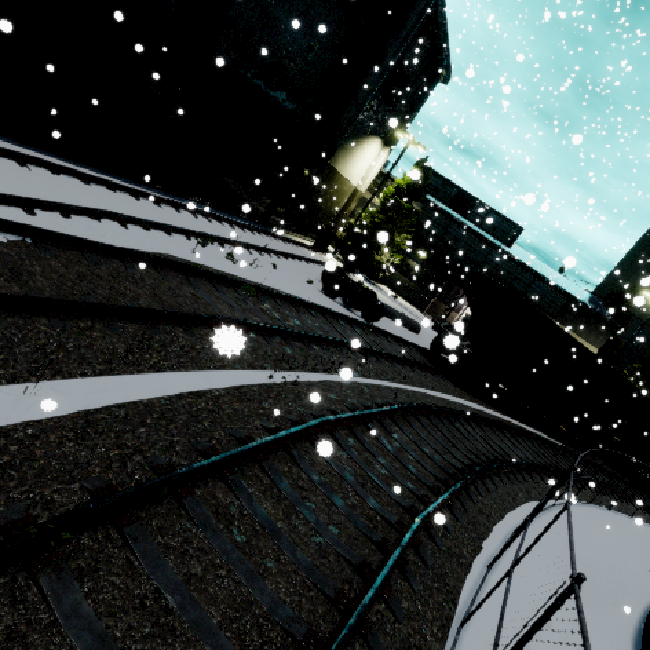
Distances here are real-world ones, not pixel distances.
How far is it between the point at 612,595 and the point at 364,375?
754 cm

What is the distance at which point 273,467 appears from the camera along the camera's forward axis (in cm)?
581

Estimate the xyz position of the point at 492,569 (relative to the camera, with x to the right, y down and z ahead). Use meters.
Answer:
(2.75, 3.95, 7.21)

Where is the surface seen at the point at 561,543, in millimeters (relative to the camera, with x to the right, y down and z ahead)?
(5447, 4981, 10012)

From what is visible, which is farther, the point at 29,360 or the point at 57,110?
the point at 57,110

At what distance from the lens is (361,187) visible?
3275 centimetres

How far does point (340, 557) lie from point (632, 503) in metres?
19.1

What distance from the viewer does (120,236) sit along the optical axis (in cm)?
971

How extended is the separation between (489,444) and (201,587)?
1098 centimetres

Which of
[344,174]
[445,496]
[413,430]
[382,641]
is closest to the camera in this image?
[382,641]

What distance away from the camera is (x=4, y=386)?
4.70 metres

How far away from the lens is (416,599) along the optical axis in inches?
213

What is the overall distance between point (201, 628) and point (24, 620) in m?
1.21

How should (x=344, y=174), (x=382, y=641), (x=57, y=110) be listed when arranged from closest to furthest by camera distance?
1. (x=382, y=641)
2. (x=57, y=110)
3. (x=344, y=174)

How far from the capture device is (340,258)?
1346 inches

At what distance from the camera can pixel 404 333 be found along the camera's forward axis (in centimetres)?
2166

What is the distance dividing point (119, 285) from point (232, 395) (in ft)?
9.23

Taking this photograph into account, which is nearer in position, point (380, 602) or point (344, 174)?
point (380, 602)

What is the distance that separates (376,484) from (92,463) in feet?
14.0

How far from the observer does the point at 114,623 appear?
332 cm

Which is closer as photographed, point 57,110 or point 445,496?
point 445,496

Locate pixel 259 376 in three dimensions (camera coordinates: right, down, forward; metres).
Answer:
(-1.16, 0.92, 8.23)

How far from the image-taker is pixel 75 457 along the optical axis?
4.31 m
